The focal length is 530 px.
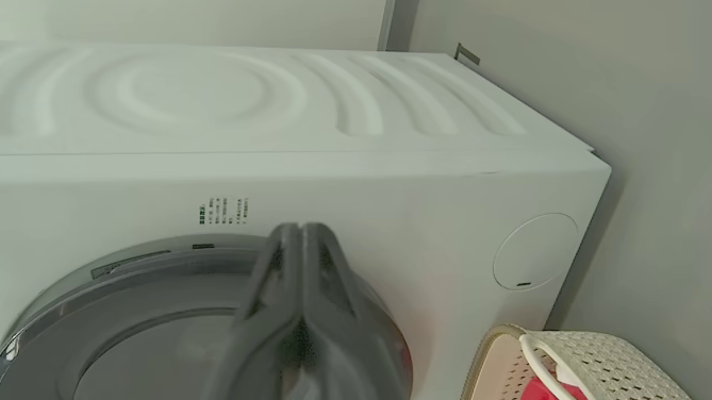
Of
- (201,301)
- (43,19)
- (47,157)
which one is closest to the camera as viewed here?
(47,157)

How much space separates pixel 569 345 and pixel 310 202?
0.298 metres

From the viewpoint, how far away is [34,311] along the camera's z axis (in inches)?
17.70

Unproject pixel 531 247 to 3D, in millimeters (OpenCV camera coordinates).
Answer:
(182, 50, 583)

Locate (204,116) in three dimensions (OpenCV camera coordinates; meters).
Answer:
(-0.169, -0.094, 0.567)

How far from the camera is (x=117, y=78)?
628 mm

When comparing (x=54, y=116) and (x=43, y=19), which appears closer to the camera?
(x=54, y=116)

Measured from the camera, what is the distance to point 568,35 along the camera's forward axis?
68.2 centimetres

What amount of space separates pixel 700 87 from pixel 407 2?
23.53 inches

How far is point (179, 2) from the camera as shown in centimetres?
89.0

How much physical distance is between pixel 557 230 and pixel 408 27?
0.603 metres

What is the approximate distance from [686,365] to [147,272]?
1.687ft

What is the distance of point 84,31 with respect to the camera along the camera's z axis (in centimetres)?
86.1

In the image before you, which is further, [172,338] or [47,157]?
[172,338]

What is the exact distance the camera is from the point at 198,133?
0.529 metres

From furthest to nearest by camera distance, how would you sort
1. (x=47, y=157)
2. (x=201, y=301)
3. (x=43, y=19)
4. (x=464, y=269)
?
(x=43, y=19) → (x=464, y=269) → (x=201, y=301) → (x=47, y=157)

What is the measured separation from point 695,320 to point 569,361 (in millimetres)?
120

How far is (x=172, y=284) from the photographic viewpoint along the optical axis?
456mm

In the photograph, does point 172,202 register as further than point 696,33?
No

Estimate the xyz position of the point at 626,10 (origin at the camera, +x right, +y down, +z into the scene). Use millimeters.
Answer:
(286, -204, 616)

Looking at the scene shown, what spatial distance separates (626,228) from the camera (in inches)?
24.25

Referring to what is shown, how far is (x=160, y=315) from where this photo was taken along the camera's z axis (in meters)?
0.503

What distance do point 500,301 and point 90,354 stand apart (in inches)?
17.74
